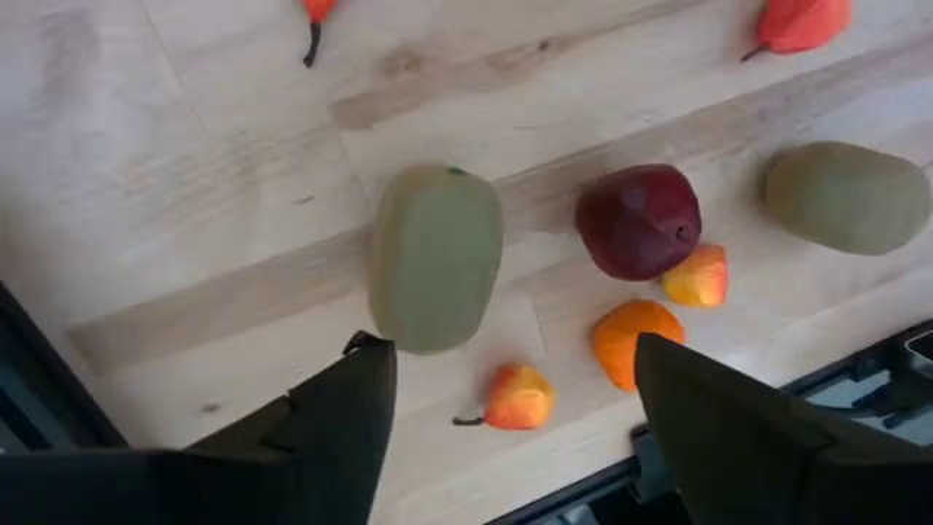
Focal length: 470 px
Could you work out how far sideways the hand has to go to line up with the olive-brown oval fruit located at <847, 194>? Right 158 mm.
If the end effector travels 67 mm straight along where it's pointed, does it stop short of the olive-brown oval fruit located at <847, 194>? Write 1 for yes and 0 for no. 1
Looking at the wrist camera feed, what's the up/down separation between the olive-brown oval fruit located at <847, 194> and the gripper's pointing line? Up 15 mm.
